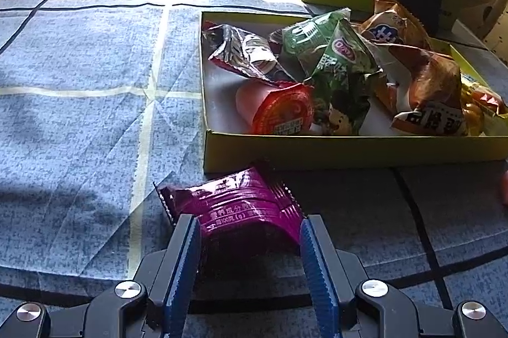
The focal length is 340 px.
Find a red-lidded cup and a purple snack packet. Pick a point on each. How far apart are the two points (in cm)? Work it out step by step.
Red-lidded cup: pixel (284, 111), depth ≈ 19.9 cm
Purple snack packet: pixel (244, 213), depth ≈ 14.6 cm
Difference in the image plane ≈ 5.4 cm
Depth difference = 19.9 - 14.6 = 5.3 cm
Straight-line distance = √(difference in the image plane² + depth difference²) = √(5.4² + 5.3²) = 7.6 cm
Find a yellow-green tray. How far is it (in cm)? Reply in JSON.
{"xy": [360, 151], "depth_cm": 20.2}
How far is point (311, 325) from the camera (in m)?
0.145
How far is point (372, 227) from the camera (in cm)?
18.8
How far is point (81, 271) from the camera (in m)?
0.143
